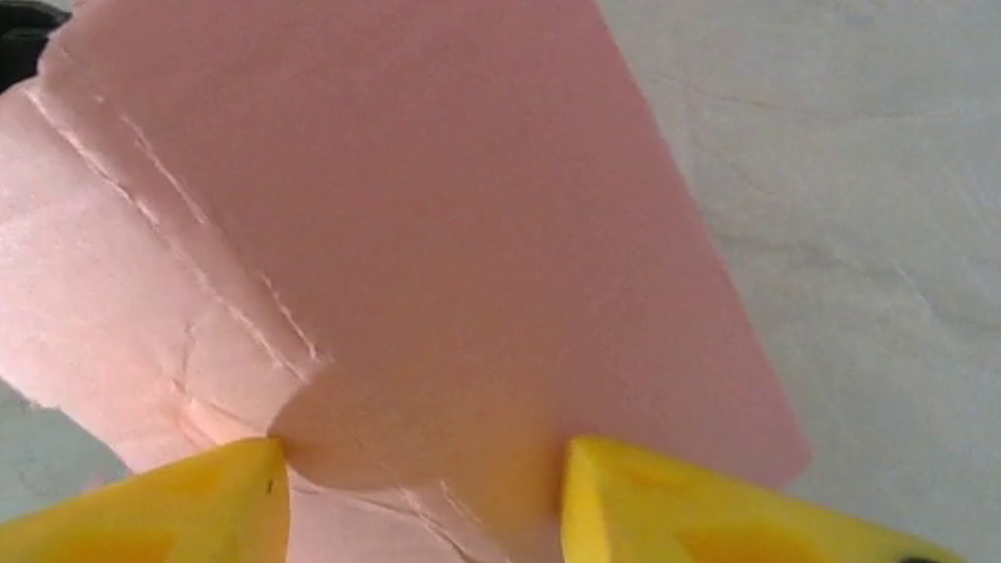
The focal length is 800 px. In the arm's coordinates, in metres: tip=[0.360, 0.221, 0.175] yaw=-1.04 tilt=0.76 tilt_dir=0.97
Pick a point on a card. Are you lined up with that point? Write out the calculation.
Card: at (420, 135)
Where the gripper would land if lowered straight down: (423, 480)
Offset right in the image ≈ 0.007 m
Offset up in the image ≈ 0.037 m
Image right, in the arm's axes = (cos(yaw), sin(yaw)) = (cos(-1.04), sin(-1.04)) = (0.506, -0.862)
Image up, in the arm's axes = (-sin(yaw), cos(yaw)) = (0.862, 0.506)
Move = offset right × image right + offset up × image up = 0.007 × (0.506, -0.862) + 0.037 × (0.862, 0.506) = (0.035, 0.013) m
New position = tip + move = (0.360, 0.221) + (0.035, 0.013) = (0.395, 0.234) m
Distance to move = √(0.035² + 0.013²) = 0.037 m
Lined up (within 0.02 m)? 0.037 ≥ 0.02, so no
